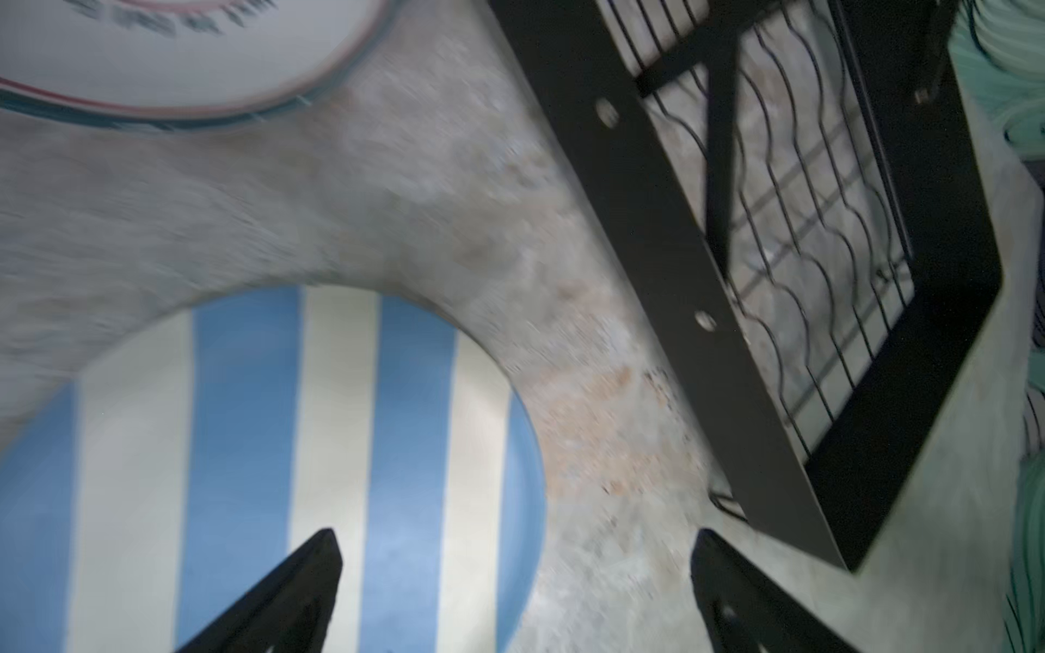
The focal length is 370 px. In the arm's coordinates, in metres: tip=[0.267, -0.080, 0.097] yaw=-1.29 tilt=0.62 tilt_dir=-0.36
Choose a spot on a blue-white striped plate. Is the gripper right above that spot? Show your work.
Blue-white striped plate: pixel (292, 411)
Spot straight below the gripper: (439, 451)
Offset right in the image ≈ -0.062 m
Offset up in the image ≈ 0.023 m
Image right, in the arm's axes = (cos(yaw), sin(yaw)) = (cos(-1.29), sin(-1.29)) = (0.277, -0.961)
Image up, in the arm's axes = (-sin(yaw), cos(yaw)) = (0.961, 0.277)
Move = offset right × image right + offset up × image up = -0.062 × (0.277, -0.961) + 0.023 × (0.961, 0.277) = (0.005, 0.066) m
New position = tip + move = (0.267, -0.080) + (0.005, 0.066) = (0.272, -0.014) m
Length of the move = √(0.005² + 0.066²) = 0.066 m
Lined up (within 0.02 m)? 0.066 ≥ 0.02, so no
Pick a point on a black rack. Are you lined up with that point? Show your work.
Black rack: pixel (865, 295)
Spot straight below the gripper: (439, 451)
Offset right in the image ≈ 0.368 m
Offset up in the image ≈ 0.086 m
Image right, in the arm's axes = (cos(yaw), sin(yaw)) = (cos(-1.29), sin(-1.29)) = (0.277, -0.961)
Image up, in the arm's axes = (-sin(yaw), cos(yaw)) = (0.961, 0.277)
Move = offset right × image right + offset up × image up = 0.368 × (0.277, -0.961) + 0.086 × (0.961, 0.277) = (0.185, -0.330) m
New position = tip + move = (0.267, -0.080) + (0.185, -0.330) = (0.452, -0.410) m
Length of the move = √(0.185² + (-0.330)²) = 0.378 m
Lined up (within 0.02 m)? 0.378 ≥ 0.02, so no
